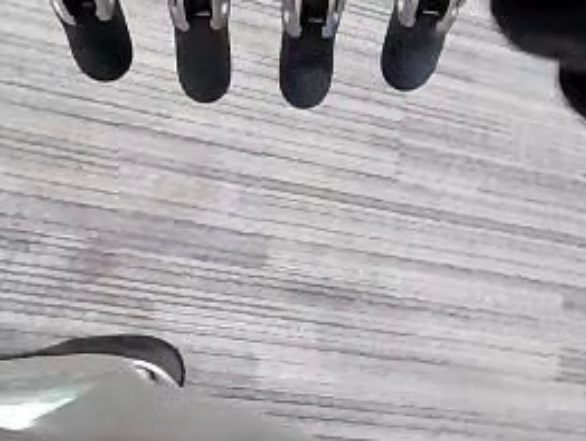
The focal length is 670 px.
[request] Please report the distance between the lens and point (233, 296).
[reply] ~59.9 centimetres.
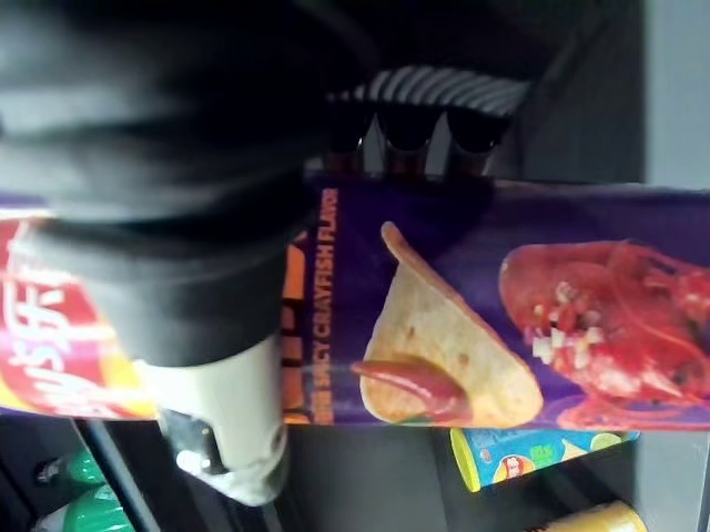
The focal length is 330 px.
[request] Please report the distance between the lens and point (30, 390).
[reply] ~8.4 centimetres.
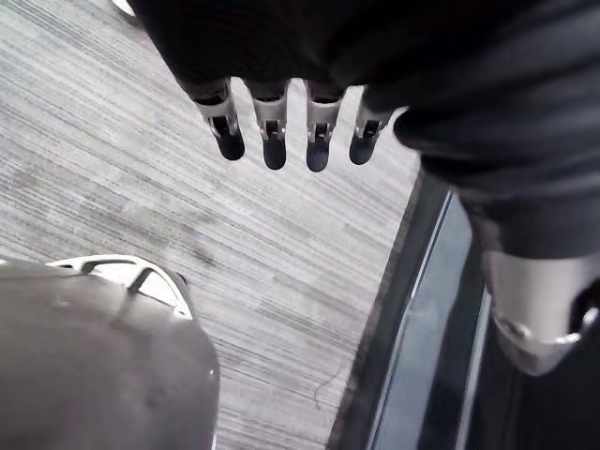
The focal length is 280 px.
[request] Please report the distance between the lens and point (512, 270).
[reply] ~7.9 centimetres.
